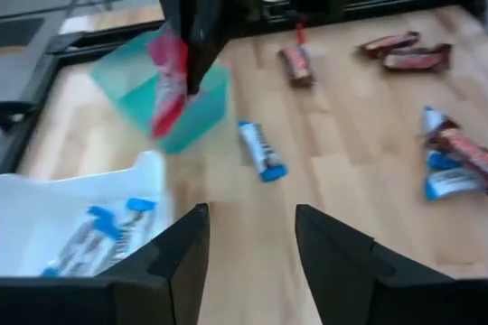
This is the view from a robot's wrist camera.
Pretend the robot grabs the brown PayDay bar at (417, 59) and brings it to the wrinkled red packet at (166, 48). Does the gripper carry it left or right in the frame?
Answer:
Left.
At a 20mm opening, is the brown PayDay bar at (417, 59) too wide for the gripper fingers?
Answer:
Yes.
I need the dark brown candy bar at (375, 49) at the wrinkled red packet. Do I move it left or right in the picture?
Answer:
Left.
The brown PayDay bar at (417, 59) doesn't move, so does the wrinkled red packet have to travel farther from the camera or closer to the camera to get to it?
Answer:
Farther.
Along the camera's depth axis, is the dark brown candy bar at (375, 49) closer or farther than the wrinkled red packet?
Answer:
Farther.
